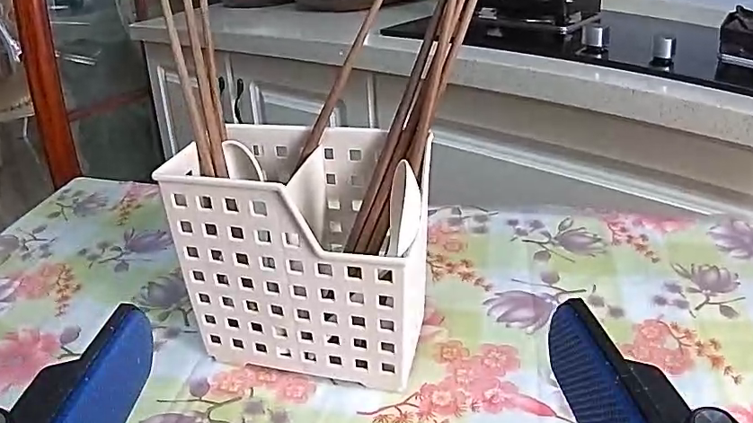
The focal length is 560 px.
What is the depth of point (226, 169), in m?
0.346
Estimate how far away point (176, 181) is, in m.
0.305
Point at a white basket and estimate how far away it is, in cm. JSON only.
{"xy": [276, 295], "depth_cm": 32.2}
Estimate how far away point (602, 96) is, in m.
0.616
